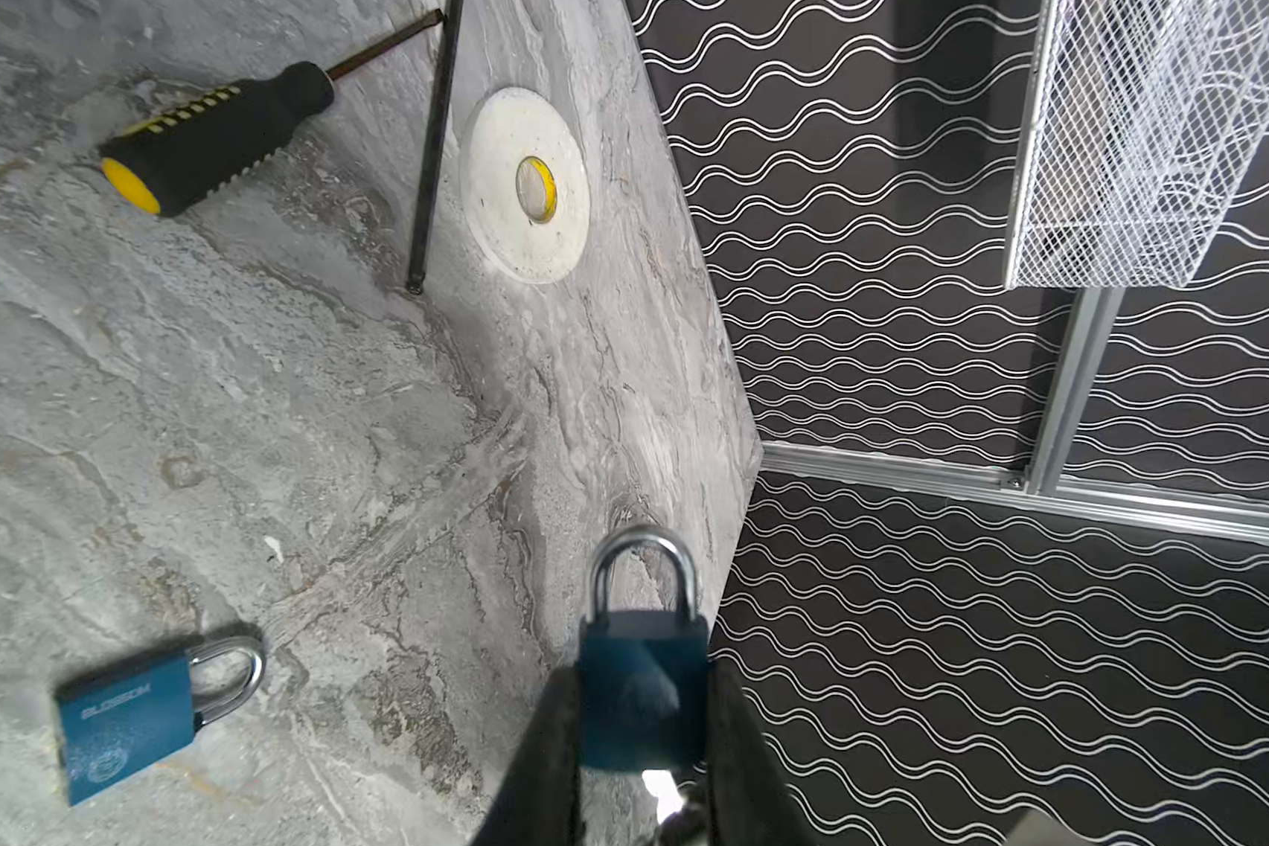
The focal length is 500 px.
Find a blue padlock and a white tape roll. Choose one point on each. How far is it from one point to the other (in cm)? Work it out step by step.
Blue padlock: at (641, 667), depth ≈ 8.8 cm
White tape roll: at (522, 161), depth ≈ 34.2 cm
Gap in the image plane ≈ 21.3 cm
Depth gap = 34.2 - 8.8 = 25.4 cm
Straight-line distance = sqrt(gap in the image plane^2 + depth gap^2) = sqrt(21.3^2 + 25.4^2) = 33.1 cm
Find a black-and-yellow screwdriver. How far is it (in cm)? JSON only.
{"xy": [190, 149], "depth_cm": 17.8}
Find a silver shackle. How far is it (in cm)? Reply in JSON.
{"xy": [621, 546], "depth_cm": 9.3}
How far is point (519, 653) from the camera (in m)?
0.382
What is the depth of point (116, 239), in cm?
18.3
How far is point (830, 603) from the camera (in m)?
0.736
